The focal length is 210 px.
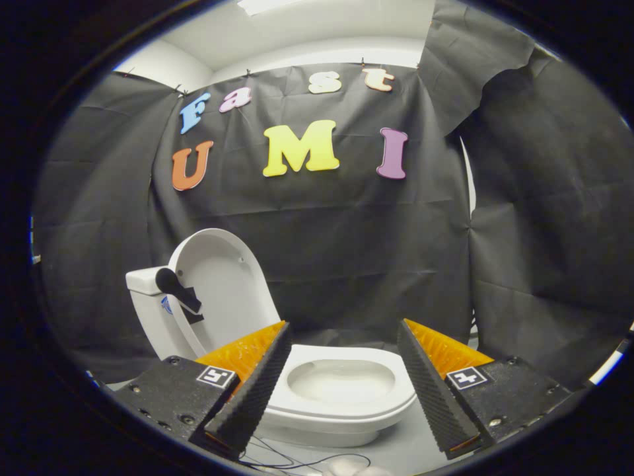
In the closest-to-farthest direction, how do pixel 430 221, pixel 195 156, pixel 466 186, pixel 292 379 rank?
pixel 292 379 → pixel 466 186 → pixel 430 221 → pixel 195 156

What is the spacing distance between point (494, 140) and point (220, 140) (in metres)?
1.446

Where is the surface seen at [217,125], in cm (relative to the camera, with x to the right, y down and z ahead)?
(-69.6, -84.2, 109.9)

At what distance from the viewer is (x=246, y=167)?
109.4 centimetres

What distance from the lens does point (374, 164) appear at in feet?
3.278

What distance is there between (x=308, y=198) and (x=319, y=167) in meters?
0.191

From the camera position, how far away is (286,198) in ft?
3.549

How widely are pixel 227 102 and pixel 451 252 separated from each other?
1784 millimetres

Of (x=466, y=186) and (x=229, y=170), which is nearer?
(x=466, y=186)

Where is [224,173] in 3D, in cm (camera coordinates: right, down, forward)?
(-55.9, -42.7, 111.5)

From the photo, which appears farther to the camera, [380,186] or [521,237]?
[380,186]

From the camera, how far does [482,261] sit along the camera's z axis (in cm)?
74.8

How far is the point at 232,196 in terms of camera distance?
44.34 inches

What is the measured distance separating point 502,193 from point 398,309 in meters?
0.882

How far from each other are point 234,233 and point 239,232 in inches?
1.42

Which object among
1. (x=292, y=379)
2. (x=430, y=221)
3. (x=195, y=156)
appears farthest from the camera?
(x=195, y=156)

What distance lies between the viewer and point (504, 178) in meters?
0.536

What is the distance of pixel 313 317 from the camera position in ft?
3.870

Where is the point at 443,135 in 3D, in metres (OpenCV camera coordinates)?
(0.616, -0.614, 0.818)

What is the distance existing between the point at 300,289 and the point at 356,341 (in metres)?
0.515

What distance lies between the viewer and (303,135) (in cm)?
102.9

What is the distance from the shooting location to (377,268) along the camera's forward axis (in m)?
1.096
